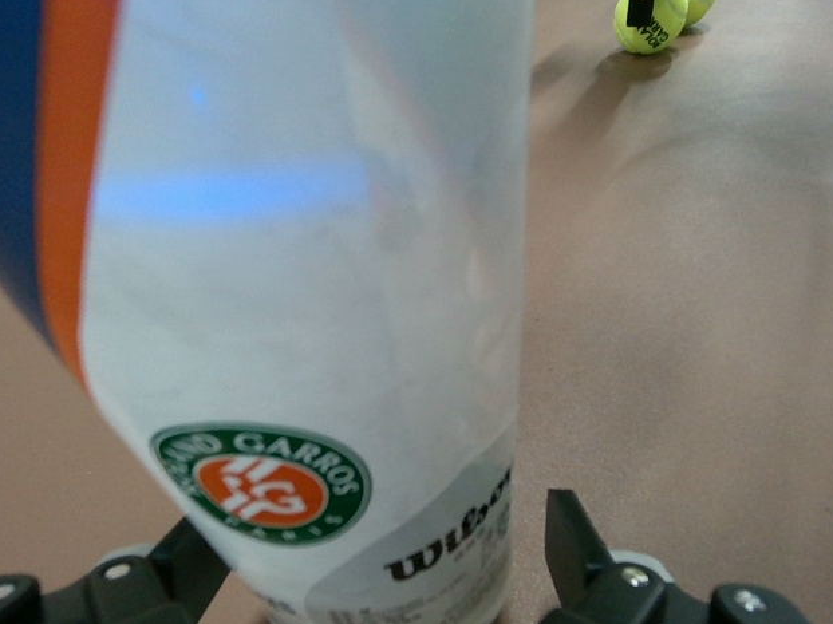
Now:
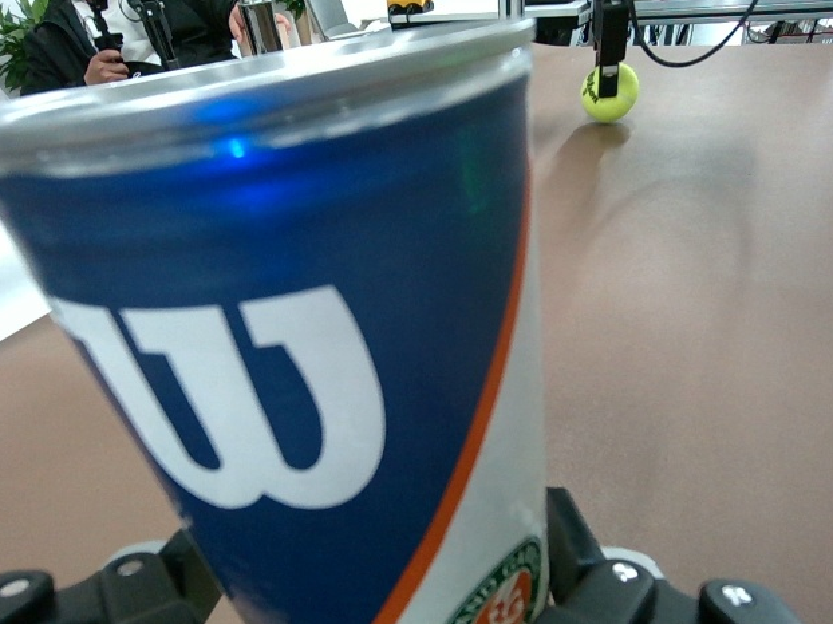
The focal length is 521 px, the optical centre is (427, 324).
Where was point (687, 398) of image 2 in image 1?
[756, 300]
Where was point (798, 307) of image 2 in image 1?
out of view
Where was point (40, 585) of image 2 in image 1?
on the gripper
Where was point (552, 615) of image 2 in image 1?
on the gripper
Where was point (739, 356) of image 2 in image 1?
[820, 262]
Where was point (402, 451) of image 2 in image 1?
moved
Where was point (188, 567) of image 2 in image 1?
on the gripper
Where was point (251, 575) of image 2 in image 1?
moved
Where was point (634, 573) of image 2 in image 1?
on the gripper
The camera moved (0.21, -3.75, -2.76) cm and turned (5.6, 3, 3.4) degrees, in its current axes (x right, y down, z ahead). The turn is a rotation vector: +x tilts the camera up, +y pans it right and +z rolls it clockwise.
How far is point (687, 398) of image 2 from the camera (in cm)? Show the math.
Same point in image 1: (756, 300)
Lens distortion: small
With the camera's turn undone = (756, 300) rotated by (-5.6, -3, -3.4) degrees = (718, 333)
Shift in y = 333 − 398 = -65 px
Pixels from centre = 333 − 324 = 9 px
Depth = (focal length × move down − pixels from centre × move ahead) ÷ shift = (521 × (-3.75) − 9 × (-2.76)) ÷ (-65) = (-1953.75 − (-24.84)) ÷ (-65) = -1928.91 ÷ (-65) = 29.7 cm
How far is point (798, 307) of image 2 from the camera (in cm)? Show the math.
Same point in image 1: out of view, so can't triangulate
Depth by eye ≈ 34.3 cm
